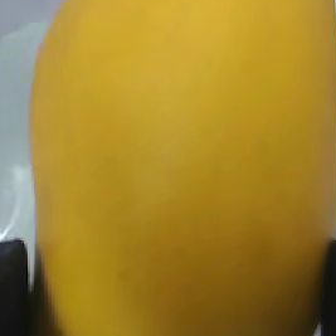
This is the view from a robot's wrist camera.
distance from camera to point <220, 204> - 0.094 m
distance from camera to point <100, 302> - 0.099 m
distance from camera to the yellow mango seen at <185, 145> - 0.091 m
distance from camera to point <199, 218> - 0.093 m
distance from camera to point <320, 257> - 0.112 m
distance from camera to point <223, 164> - 0.093 m
